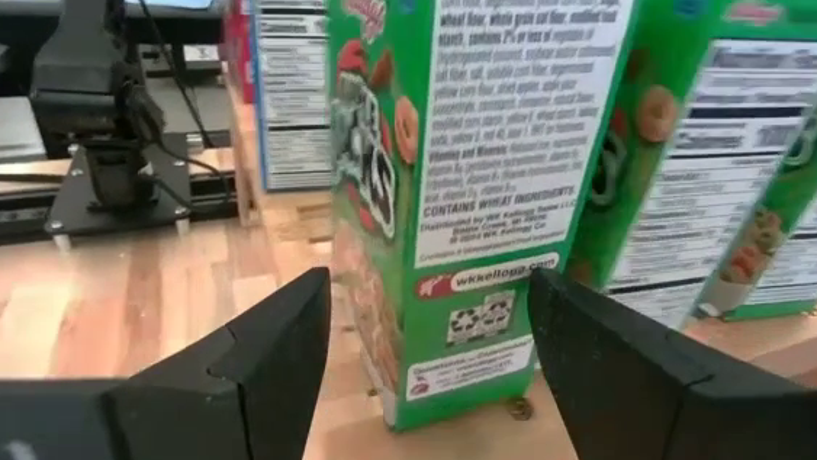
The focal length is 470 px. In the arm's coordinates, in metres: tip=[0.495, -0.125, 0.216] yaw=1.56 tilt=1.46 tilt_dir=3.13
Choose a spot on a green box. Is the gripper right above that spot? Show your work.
Green box: at (478, 163)
Where the gripper would land: (427, 347)
Gap right in the picture: about 0.005 m
Gap up in the picture: about -0.005 m, after correcting for the viewing angle (in raw pixels, the point is above the landing spot)
Picture right, in the arm's axes = (cos(yaw), sin(yaw)) = (cos(1.56), sin(1.56)) = (0.011, 1.000)
Picture up, in the arm's axes = (-sin(yaw), cos(yaw)) = (-1.000, 0.011)
Move = gap right * picture right + gap up * picture up = 0.005 * (0.011, 1.000) + (-0.005) * (-1.000, 0.011) = (0.005, 0.005) m
Goal = tip + move = (0.495, -0.125) + (0.005, 0.005) = (0.500, -0.120) m
Distance to move = sqrt(0.005^2 + 0.005^2) = 0.007 m
Lined up (within 0.02 m)? 0.007 < 0.02, so yes
